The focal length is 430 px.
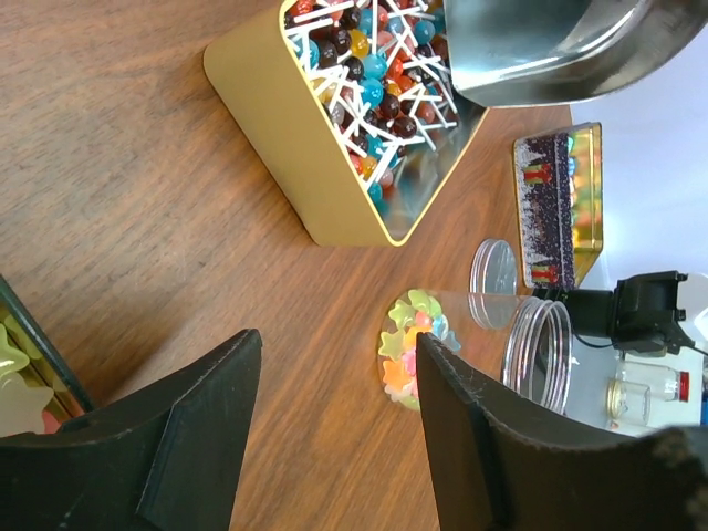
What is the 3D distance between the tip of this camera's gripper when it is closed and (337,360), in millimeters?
110

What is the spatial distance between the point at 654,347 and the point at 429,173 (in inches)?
15.74

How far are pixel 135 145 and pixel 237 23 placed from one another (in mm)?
77

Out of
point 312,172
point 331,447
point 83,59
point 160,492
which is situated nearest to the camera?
point 160,492

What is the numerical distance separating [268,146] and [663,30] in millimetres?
222

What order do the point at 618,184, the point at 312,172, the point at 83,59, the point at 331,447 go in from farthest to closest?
the point at 618,184 > the point at 331,447 > the point at 312,172 > the point at 83,59

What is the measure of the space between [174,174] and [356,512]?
230 millimetres

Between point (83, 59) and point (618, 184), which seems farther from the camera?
point (618, 184)

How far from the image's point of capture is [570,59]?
0.26 meters

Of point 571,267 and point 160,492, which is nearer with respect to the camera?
point 160,492

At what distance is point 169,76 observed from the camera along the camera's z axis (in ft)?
0.56

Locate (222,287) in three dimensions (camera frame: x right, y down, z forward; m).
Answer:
(-0.062, 0.008, 0.192)

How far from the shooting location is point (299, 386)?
0.23m

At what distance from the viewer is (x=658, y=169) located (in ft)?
2.26

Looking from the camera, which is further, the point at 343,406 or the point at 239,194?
the point at 343,406

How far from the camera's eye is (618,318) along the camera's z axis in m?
0.52

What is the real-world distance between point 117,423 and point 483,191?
1.254 ft

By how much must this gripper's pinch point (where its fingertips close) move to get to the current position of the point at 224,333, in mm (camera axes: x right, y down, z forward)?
(-53, 5, 45)

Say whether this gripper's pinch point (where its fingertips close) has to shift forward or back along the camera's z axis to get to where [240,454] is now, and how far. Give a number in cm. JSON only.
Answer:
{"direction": "back", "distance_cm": 2.7}

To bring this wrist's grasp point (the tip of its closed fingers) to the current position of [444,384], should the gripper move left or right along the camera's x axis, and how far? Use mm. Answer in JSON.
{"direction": "right", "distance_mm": 28}

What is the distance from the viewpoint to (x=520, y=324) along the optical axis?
244 mm

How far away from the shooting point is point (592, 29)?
255 millimetres

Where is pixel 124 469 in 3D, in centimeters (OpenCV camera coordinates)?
(-3.4, 2.9, 6.1)

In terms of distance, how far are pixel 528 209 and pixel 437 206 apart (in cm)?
17.9

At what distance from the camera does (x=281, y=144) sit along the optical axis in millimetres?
190

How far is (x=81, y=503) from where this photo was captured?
5.4 cm

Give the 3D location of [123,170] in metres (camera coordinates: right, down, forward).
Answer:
(-0.088, -0.036, 0.158)
